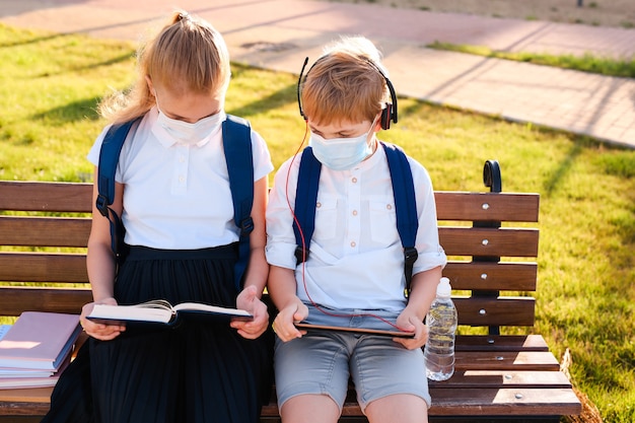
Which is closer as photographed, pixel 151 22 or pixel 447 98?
pixel 151 22

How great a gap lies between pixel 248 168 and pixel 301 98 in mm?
354

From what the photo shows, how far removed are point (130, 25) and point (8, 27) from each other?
5.78 feet

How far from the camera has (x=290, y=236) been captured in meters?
2.98

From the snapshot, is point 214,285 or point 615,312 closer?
point 214,285

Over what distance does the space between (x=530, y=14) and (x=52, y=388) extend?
557 inches

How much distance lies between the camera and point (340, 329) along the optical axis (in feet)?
8.54

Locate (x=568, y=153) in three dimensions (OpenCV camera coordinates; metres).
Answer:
(2.16, -0.50, 6.71)

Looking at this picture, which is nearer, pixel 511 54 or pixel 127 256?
pixel 127 256

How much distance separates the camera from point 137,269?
2955mm

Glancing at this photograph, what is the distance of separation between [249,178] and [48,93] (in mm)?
5350

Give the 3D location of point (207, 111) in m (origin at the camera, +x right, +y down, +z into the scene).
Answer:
(-0.40, -0.37, 2.86)

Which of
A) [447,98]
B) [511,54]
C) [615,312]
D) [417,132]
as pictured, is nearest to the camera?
[615,312]

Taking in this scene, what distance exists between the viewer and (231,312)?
8.18ft

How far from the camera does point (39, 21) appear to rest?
11.6 m

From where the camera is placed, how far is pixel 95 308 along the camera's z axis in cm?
250

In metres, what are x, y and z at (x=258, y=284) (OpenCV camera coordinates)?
(-0.22, 0.27, 2.94)

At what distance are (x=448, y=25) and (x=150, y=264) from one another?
11542 mm

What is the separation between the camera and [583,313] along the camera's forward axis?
4.36 metres

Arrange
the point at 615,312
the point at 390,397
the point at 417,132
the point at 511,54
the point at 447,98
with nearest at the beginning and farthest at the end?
the point at 390,397
the point at 615,312
the point at 417,132
the point at 447,98
the point at 511,54

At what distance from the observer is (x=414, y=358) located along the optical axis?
109 inches

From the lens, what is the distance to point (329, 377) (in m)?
2.69

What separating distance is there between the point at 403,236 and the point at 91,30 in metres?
9.47
